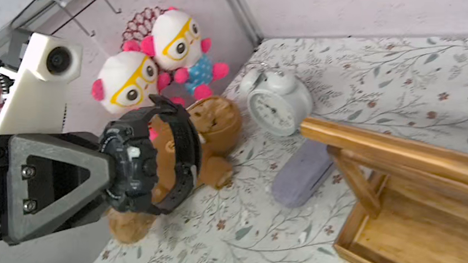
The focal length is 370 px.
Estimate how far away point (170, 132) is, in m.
0.26
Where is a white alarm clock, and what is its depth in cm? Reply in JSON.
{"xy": [279, 96], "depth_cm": 61.8}
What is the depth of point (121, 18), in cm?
76.4
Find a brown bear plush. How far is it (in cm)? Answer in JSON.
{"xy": [216, 112], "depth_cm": 70.6}
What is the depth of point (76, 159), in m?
0.25
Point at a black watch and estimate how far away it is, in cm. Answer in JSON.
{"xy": [124, 140], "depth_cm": 24.6}
